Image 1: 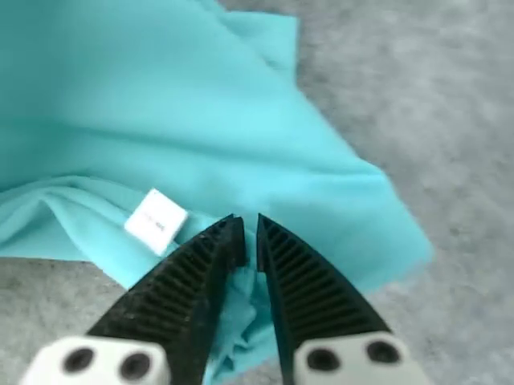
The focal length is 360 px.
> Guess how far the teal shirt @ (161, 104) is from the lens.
142 millimeters
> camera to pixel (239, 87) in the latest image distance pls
138 millimeters
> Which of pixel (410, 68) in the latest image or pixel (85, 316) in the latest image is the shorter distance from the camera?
pixel (410, 68) in the latest image
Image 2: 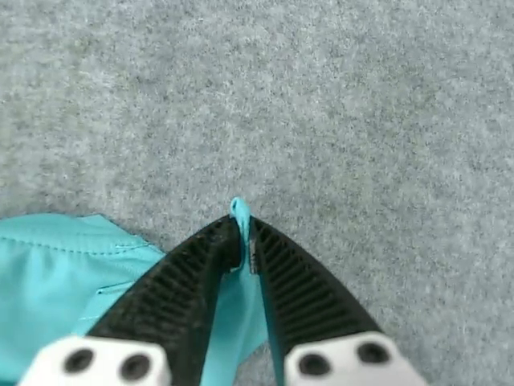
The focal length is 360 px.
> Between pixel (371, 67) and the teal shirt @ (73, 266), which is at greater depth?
pixel (371, 67)
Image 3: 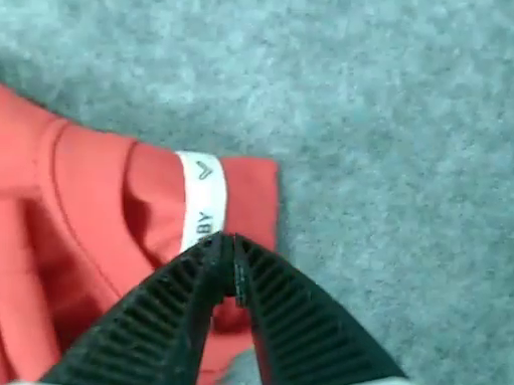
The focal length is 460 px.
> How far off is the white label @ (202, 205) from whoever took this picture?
126 millimeters
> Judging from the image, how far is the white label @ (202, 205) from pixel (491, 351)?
109 millimeters
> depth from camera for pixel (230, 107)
128 millimeters
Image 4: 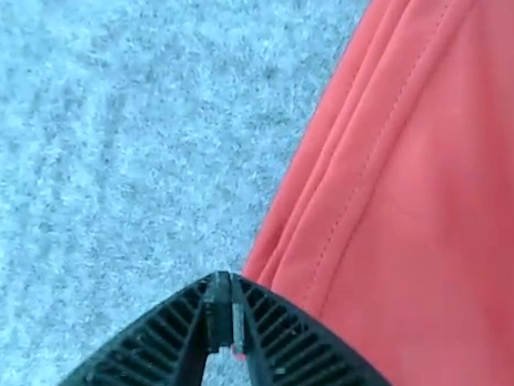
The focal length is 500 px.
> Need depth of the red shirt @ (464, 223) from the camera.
146 millimeters
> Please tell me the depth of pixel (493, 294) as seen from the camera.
148 millimeters
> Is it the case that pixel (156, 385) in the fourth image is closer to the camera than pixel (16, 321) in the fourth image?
yep
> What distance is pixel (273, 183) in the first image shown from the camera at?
152 millimeters
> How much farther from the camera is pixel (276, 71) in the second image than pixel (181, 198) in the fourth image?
54 millimeters
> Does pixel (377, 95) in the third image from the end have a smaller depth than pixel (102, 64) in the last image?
nope
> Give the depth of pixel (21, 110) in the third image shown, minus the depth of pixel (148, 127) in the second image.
-61 millimeters
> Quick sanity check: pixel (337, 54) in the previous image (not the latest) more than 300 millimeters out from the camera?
nope
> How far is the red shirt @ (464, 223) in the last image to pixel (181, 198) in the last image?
82 millimeters
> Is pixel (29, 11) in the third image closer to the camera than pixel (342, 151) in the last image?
yep
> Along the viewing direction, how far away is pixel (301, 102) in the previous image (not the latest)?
128 millimeters
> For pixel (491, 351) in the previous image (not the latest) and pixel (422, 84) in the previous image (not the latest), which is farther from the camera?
pixel (491, 351) in the previous image (not the latest)
